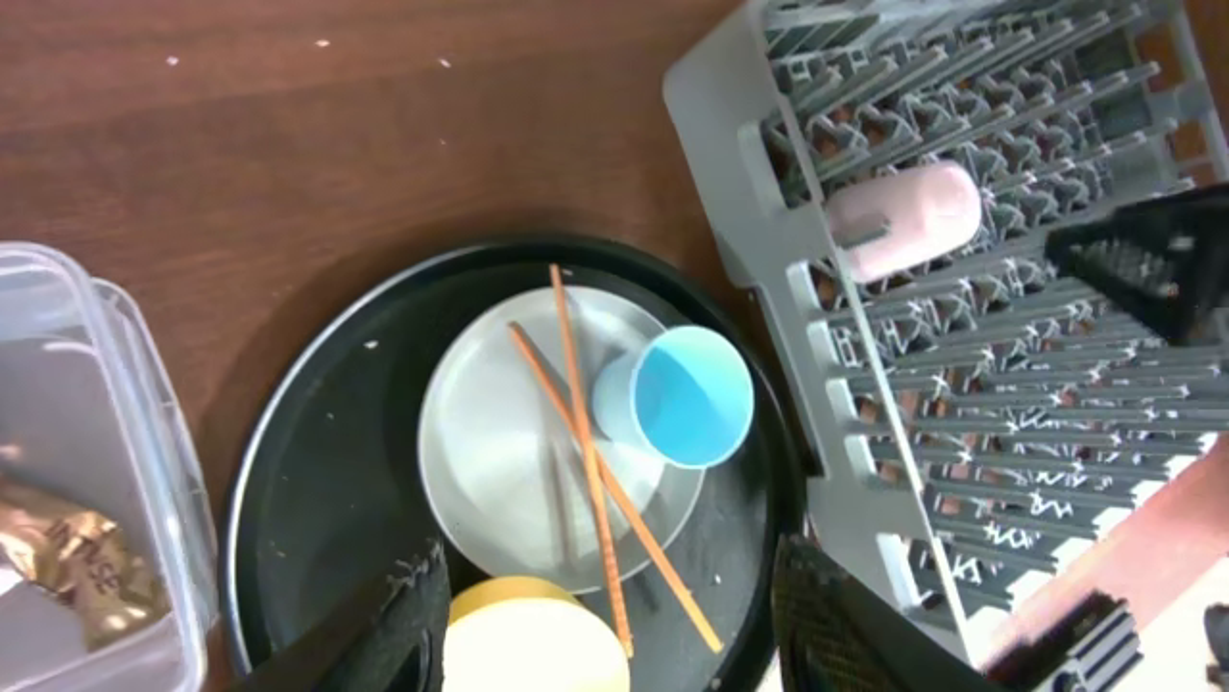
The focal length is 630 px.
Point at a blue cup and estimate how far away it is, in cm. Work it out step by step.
Position in the image: (673, 391)
Opposite edges: (654, 452), (702, 327)
Apparent size = sqrt((702 - 654)**2 + (452 - 327)**2) = 134 px
Actual size ~ 7.5 cm
Depth = focal length * actual size / apparent size = 630 * 7.5 / 134 = 35.3 cm
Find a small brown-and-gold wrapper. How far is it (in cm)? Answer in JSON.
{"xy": [66, 550], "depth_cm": 27.9}
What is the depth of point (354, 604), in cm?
7.2
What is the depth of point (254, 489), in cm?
32.5
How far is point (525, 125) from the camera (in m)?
0.417
